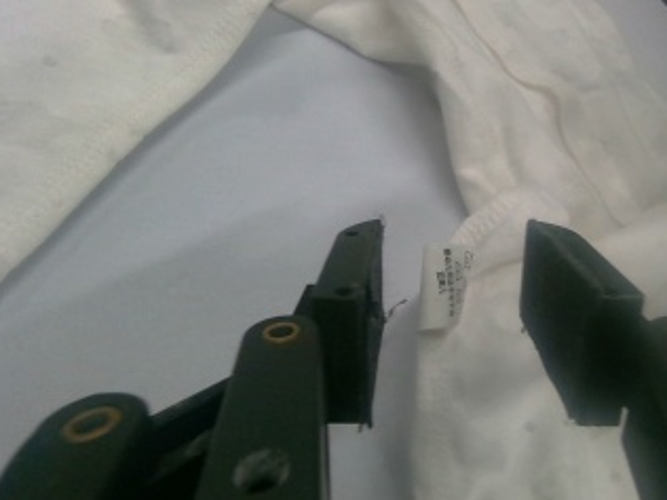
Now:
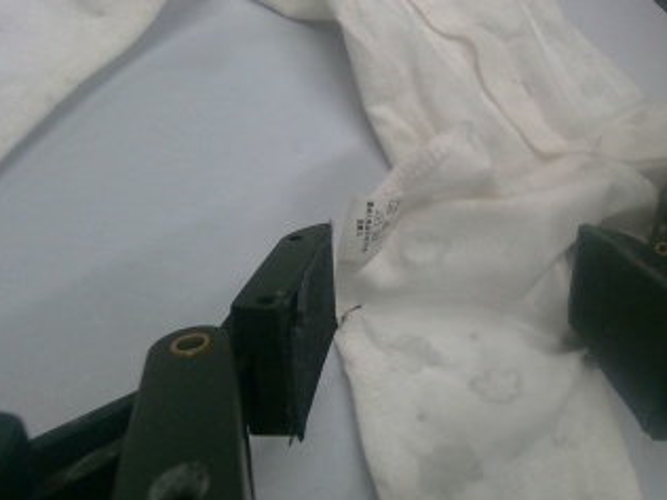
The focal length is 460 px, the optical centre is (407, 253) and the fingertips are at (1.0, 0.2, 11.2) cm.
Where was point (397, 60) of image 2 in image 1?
[493, 117]
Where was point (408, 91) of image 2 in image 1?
[499, 152]
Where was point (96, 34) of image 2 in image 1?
[165, 75]
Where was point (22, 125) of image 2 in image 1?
[78, 186]
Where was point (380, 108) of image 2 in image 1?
[471, 171]
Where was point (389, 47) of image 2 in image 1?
[486, 102]
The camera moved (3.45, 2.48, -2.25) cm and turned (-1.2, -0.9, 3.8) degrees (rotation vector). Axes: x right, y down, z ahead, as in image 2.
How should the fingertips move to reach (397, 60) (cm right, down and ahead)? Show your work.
Same point in image 1: (493, 117)
Lens distortion: small
With the camera's turn undone = (493, 117) rotated by (1.2, 0.9, -3.8) degrees = (491, 100)
Disparity in x = 491 − 397 = 94 px
Pixels from centre = 491 − 407 = 84 px
Depth = (focal length × move right − pixels from centre × move ahead) / disparity = (460 × 3.45 − 84 × (-2.25)) / 94 = (1587 − (-189)) / 94 = 1776 / 94 = 18.9 cm
Right of the camera = (x − centre x) × depth / focal length = (397 − 407) × 18.9 / 460 = -0.4 cm
Down from the camera = (y − centre y) × depth / focal length = (60 − 253) × 18.9 / 460 = -7.9 cm
From the fingertips = (right, down, depth) − fingertips = (-0.4, -7.9, 18.9) − (1.0, 0.2, 11.2) = (-1.4, -8.1, 7.7) cm
Between the fingers? no
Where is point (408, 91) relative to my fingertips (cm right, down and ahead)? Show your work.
Same point in image 1: (499, 152)
Lens distortion: small
With the camera's turn undone = (499, 152) rotated by (1.2, 0.9, -3.8) degrees = (500, 135)
Disparity in x = 500 − 408 = 92 px
Pixels from centre = 500 − 407 = 93 px
Depth = (focal length × move right − pixels from centre × move ahead) / disparity = (460 × 3.45 − 93 × (-2.25)) / 92 = (1587 − (-209.25)) / 92 = 1796.25 / 92 = 19.5 cm
Right of the camera = (x − centre x) × depth / focal length = (408 − 407) × 19.5 / 460 = 0.0 cm
Down from the camera = (y − centre y) × depth / focal length = (91 − 253) × 19.5 / 460 = -6.9 cm
From the fingertips = (right, down, depth) − fingertips = (0.0, -6.9, 19.5) − (1.0, 0.2, 11.2) = (-1.0, -7.1, 8.3) cm
Between the fingers? no
